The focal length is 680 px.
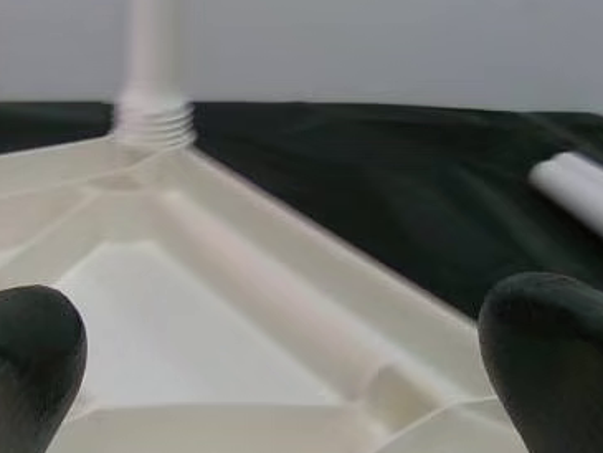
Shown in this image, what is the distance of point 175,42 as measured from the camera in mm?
424

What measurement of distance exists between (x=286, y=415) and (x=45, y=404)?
20.1cm

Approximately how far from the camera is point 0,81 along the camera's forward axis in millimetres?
571

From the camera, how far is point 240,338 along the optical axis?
0.32 metres

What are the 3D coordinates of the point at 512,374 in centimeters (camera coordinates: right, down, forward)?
(2.9, 2.1, 9.7)

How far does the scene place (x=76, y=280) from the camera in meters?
0.35

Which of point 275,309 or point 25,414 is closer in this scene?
point 25,414

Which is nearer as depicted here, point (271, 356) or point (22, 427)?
point (22, 427)

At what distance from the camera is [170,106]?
428 mm

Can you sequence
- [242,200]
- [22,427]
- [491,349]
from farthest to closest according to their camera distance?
[242,200] > [491,349] > [22,427]

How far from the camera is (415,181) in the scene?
513 millimetres

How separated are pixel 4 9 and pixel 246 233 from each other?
0.33 m

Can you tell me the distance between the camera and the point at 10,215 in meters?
0.37

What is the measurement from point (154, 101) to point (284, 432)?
23.8 centimetres

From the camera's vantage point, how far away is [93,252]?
0.37 metres

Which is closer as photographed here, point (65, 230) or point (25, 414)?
point (25, 414)

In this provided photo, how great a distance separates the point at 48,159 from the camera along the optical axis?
40.4 centimetres

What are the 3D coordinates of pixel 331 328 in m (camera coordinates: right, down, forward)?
(0.014, 0.048, 0.320)

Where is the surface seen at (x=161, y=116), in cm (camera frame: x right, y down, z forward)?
(-8.9, -6.9, 42.4)

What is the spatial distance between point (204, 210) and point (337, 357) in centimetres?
13.8

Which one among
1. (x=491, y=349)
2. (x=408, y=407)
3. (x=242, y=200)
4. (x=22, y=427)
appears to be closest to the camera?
(x=22, y=427)

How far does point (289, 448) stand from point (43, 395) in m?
0.19

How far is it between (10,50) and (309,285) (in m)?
0.38
